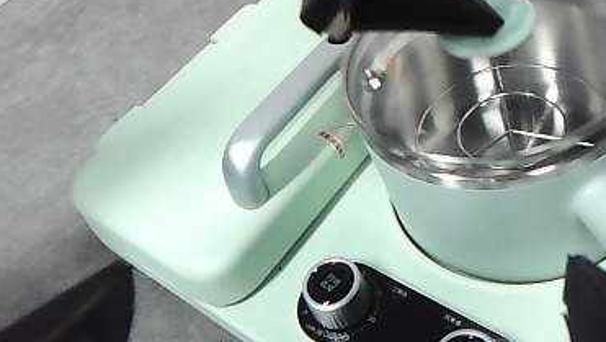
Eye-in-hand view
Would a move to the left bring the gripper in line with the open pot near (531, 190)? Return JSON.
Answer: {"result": false}
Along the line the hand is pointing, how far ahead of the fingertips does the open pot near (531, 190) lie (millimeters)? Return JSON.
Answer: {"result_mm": 192}
